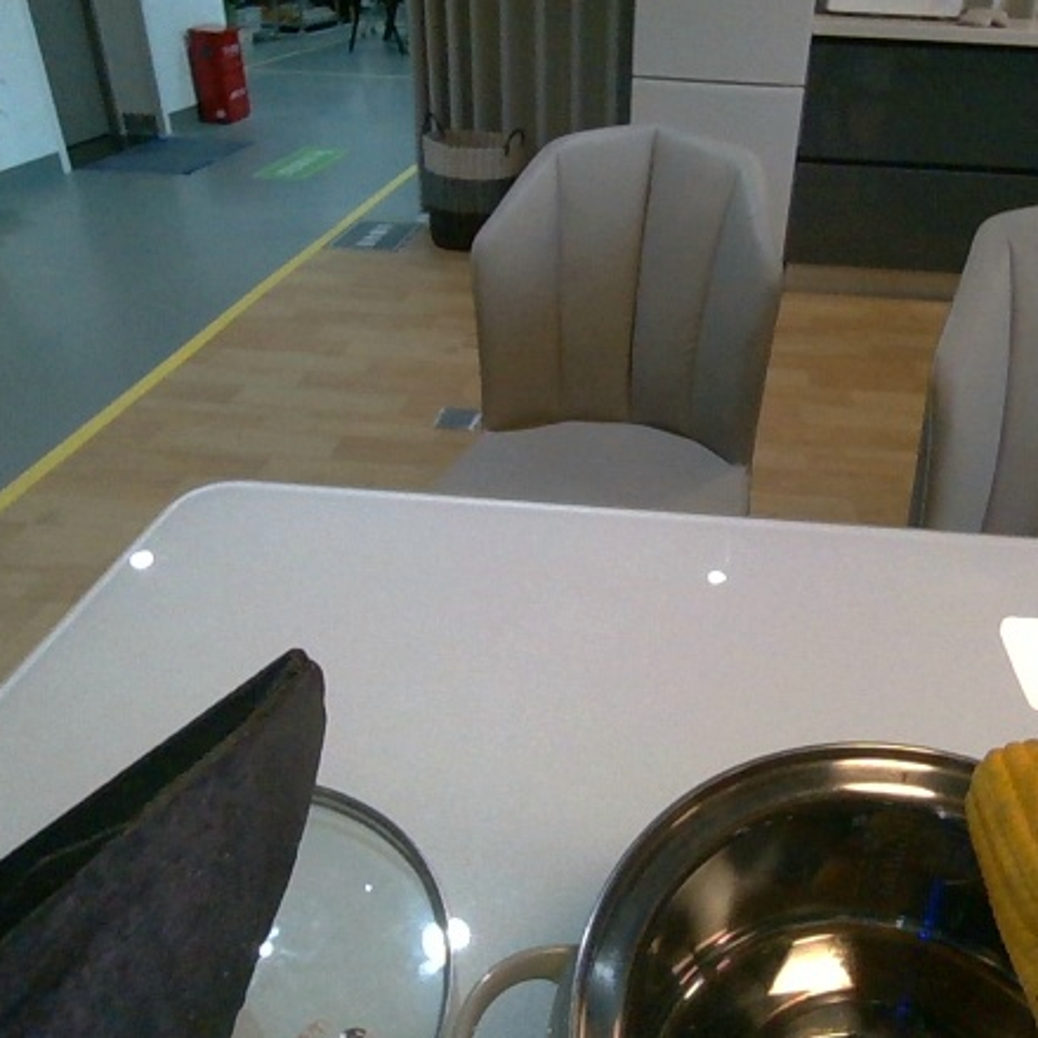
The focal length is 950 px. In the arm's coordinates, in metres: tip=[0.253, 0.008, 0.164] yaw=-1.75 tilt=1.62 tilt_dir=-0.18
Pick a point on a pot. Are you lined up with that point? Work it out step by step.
Pot: at (803, 904)
Going straight down, the gripper lands: below the picture
Gap right in the picture ≈ 0.074 m
Gap up in the picture ≈ 0.182 m
Picture right, in the arm's axes = (cos(yaw), sin(yaw)) = (cos(-1.75), sin(-1.75)) = (-0.178, -0.984)
Picture up, in the arm's axes = (-sin(yaw), cos(yaw)) = (0.984, -0.178)
Move = gap right × picture right + gap up × picture up = 0.074 × (-0.178, -0.984) + 0.182 × (0.984, -0.178) = (0.166, -0.105) m
Target = tip + move = (0.253, 0.008) + (0.166, -0.105) = (0.419, -0.097) m
Distance to move = √(0.166² + (-0.105)²) = 0.196 m
Lined up (within 0.02 m)? 0.196 ≥ 0.02, so no
